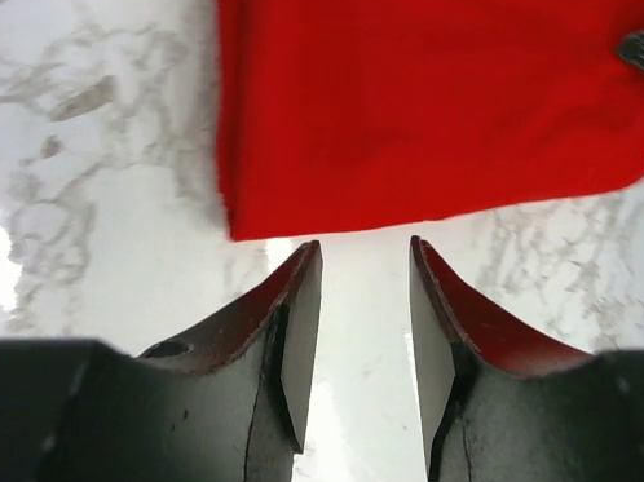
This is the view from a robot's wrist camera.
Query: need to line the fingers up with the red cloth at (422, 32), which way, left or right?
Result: Easy: right.
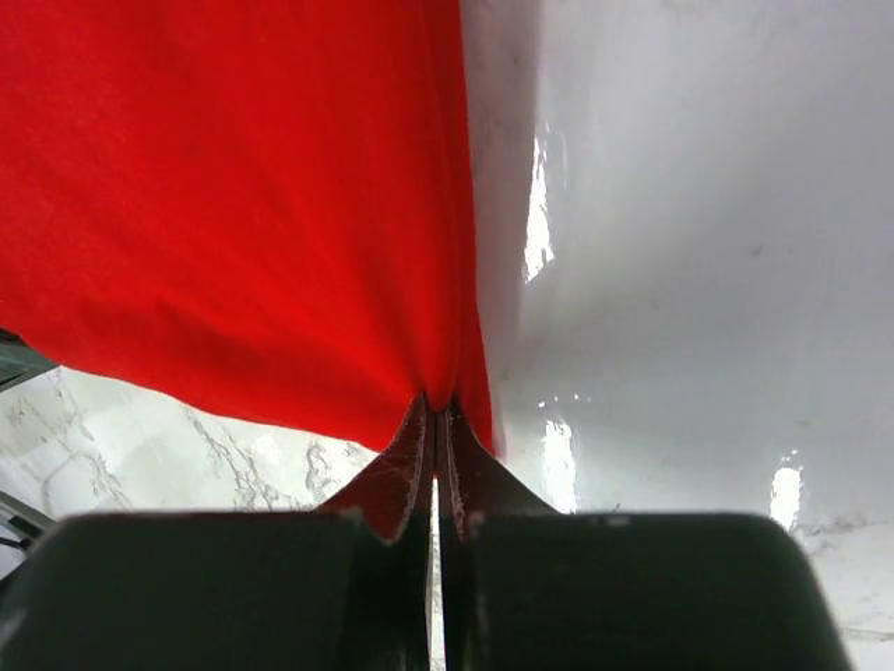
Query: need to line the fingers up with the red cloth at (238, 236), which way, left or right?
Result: Easy: left.
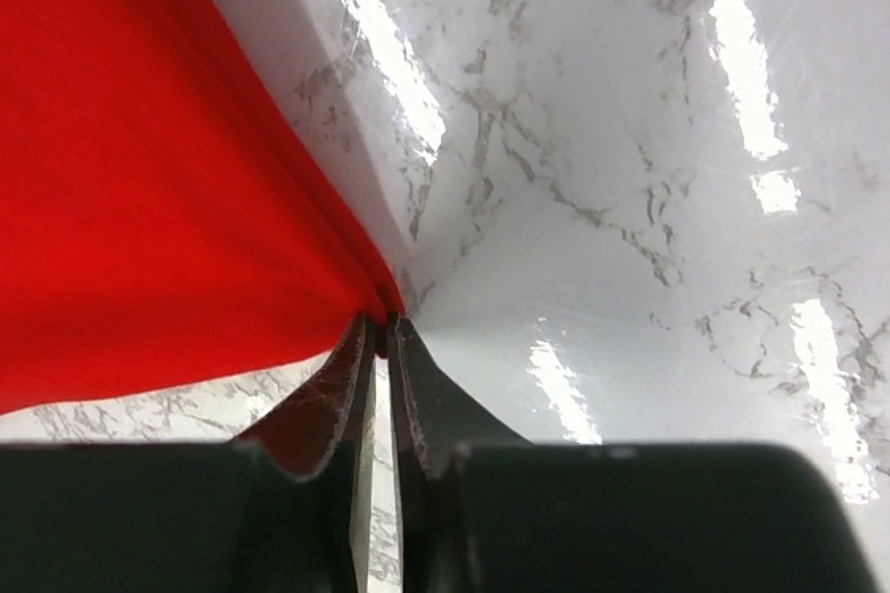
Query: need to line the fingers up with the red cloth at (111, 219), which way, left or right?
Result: Easy: left.
